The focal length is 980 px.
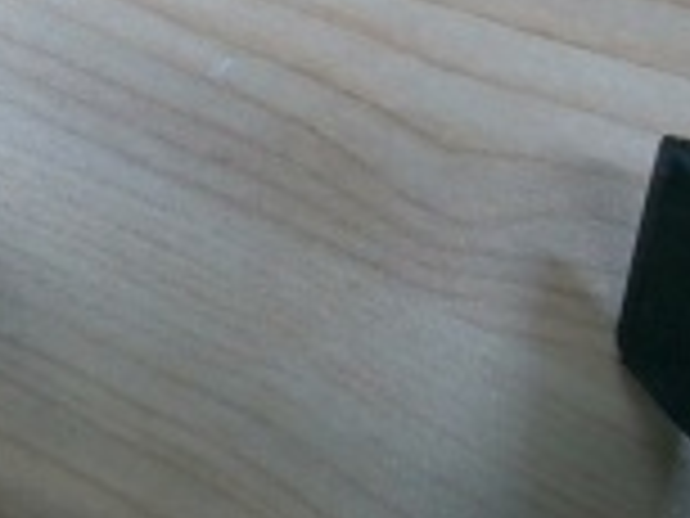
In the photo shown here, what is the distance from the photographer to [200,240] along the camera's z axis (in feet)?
0.35

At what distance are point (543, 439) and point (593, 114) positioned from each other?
3.9 cm

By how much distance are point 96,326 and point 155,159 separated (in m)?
0.02

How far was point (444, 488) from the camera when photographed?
0.10m

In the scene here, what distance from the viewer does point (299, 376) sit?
0.10 m

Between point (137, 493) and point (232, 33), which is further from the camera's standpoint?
point (232, 33)

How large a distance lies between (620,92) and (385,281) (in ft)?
0.12

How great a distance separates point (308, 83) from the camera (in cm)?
11.6

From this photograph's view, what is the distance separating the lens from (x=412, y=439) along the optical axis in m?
0.10

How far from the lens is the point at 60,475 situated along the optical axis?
9.5 centimetres

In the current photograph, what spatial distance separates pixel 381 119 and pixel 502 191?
0.051 ft

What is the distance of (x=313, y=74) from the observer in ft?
0.38

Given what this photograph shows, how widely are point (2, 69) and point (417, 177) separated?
50 mm

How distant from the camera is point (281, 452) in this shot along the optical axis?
10.0cm

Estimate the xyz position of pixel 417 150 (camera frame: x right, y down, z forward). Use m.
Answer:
(0.008, -0.012, 0.115)

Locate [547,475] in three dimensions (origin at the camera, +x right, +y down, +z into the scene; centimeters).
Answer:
(1.9, 2.1, 10.4)

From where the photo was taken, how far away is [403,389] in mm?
105

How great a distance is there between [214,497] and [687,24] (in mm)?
81

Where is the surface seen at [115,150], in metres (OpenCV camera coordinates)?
(-0.026, -0.012, 0.108)

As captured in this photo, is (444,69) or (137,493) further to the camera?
(444,69)
